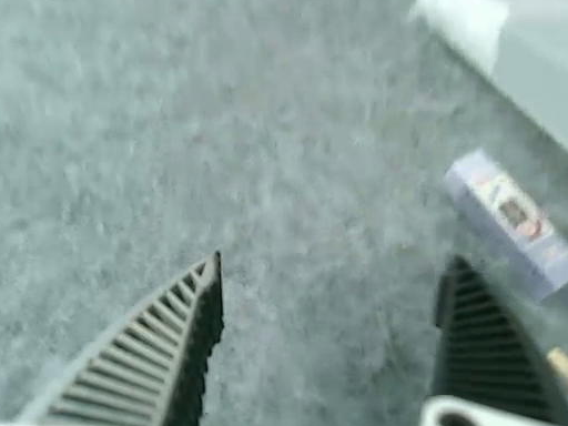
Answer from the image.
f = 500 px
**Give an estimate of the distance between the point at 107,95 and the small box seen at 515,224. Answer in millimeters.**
181 millimeters

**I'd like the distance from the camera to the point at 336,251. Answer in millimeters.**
192 millimeters

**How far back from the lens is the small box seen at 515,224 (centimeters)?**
17.8 centimeters

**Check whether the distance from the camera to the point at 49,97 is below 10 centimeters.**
no

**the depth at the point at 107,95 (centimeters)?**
23.0 centimeters

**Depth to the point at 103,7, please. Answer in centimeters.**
25.4 centimeters

